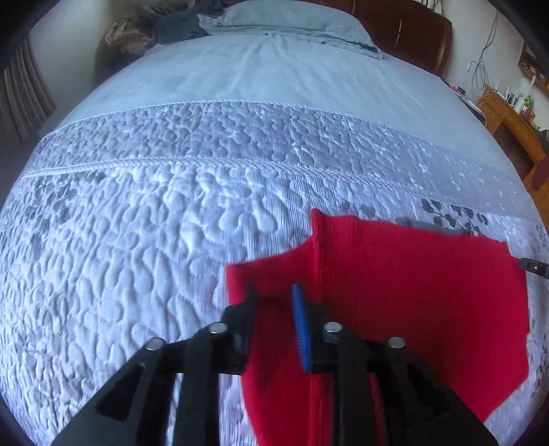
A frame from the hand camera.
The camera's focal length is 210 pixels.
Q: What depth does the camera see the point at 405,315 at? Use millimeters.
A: 145 millimeters
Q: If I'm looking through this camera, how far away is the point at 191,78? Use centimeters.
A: 33.3 centimeters
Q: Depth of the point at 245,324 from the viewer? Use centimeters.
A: 8.3 centimeters
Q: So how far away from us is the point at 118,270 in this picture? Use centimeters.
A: 14.1 centimeters
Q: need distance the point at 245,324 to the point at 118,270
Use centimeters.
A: 13.3 centimeters
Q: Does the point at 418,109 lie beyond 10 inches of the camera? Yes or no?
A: yes
